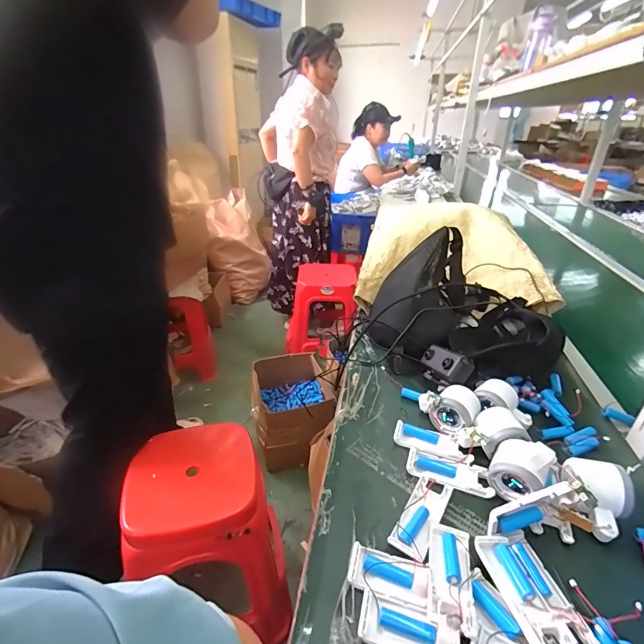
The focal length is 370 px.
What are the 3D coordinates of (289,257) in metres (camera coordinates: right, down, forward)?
(-0.164, -0.326, 1.887)

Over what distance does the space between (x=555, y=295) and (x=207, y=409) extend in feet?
4.443

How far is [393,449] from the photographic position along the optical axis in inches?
20.38

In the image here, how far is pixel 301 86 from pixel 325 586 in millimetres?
1677

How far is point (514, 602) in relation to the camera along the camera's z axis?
1.135 ft

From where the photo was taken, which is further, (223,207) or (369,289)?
(223,207)

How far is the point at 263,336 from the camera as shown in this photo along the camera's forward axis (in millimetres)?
2247

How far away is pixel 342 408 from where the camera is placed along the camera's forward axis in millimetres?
583

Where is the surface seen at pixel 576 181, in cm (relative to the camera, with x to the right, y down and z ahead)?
(157.4, -86.9, 231.1)

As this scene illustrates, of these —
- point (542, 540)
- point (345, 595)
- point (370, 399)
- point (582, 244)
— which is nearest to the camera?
point (345, 595)

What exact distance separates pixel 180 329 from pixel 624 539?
6.140 ft

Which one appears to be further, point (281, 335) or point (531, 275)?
point (281, 335)

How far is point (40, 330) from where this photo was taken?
719 mm

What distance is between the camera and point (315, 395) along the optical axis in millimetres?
1510

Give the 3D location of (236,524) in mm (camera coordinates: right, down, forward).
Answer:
(-169, 400, 739)

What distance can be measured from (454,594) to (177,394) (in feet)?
4.804

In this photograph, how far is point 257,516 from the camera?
2.490 ft

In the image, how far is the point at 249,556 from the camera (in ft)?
2.439

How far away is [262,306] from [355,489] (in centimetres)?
192.2

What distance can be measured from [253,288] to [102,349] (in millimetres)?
1588

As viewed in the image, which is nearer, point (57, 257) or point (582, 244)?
point (57, 257)

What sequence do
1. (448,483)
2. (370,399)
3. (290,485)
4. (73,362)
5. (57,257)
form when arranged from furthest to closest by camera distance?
(290,485)
(73,362)
(57,257)
(370,399)
(448,483)

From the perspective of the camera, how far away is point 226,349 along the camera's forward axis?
2.223 m
